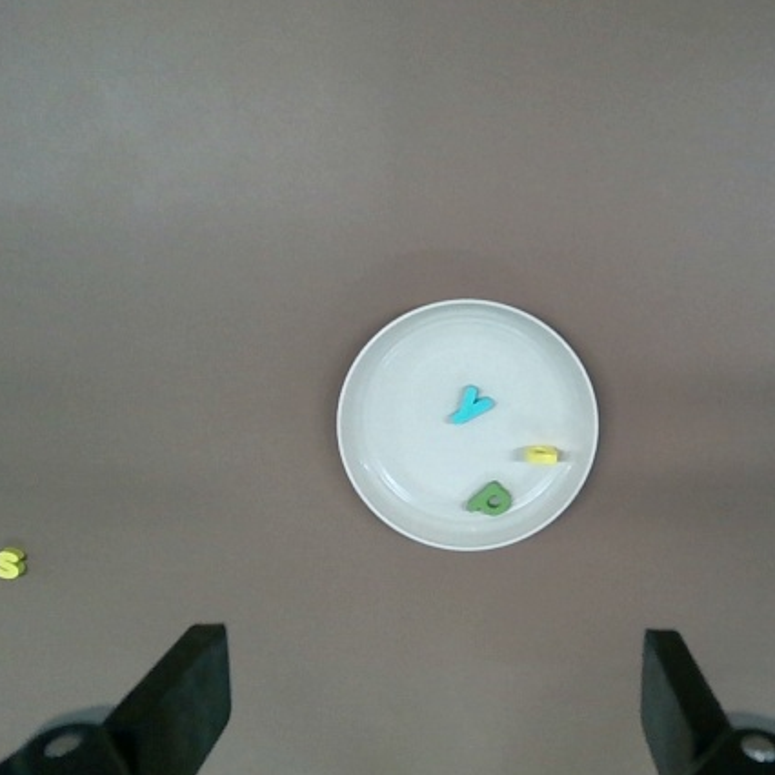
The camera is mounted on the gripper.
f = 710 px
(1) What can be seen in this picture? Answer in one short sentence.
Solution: A round white plate, a few small colourful pieces including letters, a plain brownish surface and two dark gripper fingers.
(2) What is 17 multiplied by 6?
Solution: 102
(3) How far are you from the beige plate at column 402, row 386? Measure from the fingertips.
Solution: 39.1 cm.
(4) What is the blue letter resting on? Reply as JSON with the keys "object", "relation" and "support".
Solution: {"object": "blue letter", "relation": "on", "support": "white plate"}
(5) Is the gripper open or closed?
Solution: Open
